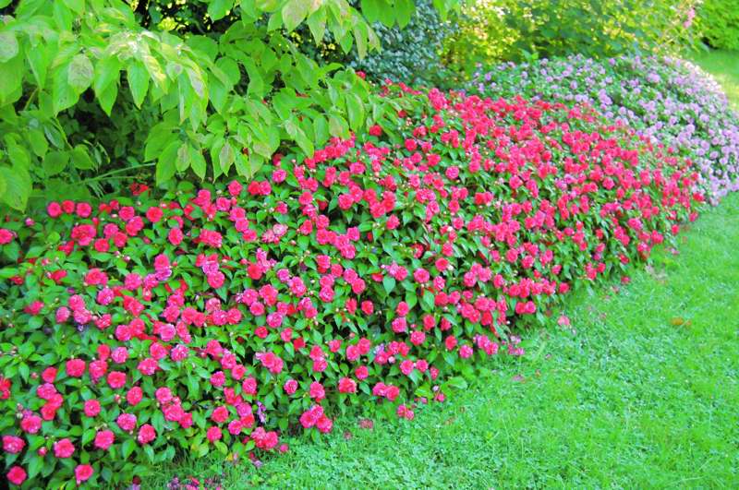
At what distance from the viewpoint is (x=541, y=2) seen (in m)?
6.66

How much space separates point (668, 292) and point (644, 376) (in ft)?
3.27

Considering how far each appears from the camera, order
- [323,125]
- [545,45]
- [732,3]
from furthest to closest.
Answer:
[732,3] → [545,45] → [323,125]

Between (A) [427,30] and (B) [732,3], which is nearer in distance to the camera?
(A) [427,30]

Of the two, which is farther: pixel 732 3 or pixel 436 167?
pixel 732 3

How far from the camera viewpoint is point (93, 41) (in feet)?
7.02

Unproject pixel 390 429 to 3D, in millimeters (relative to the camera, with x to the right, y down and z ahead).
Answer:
(85, 757, 2971)

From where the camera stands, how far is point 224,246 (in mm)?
2961

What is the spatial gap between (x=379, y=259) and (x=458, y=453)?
0.91 metres

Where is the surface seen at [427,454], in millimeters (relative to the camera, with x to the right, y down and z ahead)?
(225, 816, 2820)

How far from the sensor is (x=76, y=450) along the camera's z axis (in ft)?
8.05

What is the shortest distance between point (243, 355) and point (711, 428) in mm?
1992

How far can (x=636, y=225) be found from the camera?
14.1ft

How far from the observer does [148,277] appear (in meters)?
2.74

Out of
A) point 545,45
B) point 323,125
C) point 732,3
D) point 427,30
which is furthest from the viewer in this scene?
point 732,3

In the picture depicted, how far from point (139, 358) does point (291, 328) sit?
1.98 ft

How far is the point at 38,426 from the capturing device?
7.67ft

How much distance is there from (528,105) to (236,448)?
322 cm

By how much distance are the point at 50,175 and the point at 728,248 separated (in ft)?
13.8

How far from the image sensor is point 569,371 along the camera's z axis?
340 cm

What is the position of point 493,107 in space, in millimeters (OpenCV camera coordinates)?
(804, -891, 4691)

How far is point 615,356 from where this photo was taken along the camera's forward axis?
356cm
